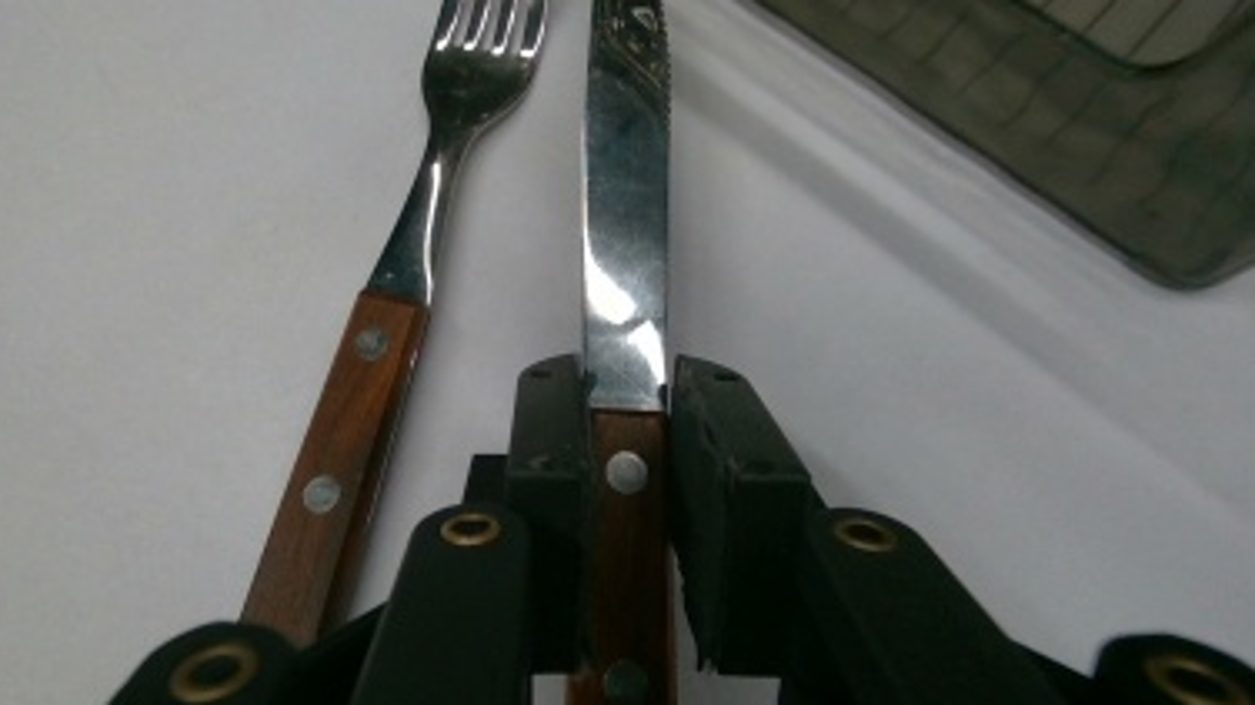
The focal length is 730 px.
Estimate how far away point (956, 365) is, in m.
0.132
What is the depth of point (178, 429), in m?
0.127
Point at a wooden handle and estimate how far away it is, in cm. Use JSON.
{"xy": [305, 576], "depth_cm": 11.2}
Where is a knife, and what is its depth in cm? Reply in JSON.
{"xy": [619, 703], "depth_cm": 8.0}
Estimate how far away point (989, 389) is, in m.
0.131
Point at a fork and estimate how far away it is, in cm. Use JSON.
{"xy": [482, 55], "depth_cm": 15.7}
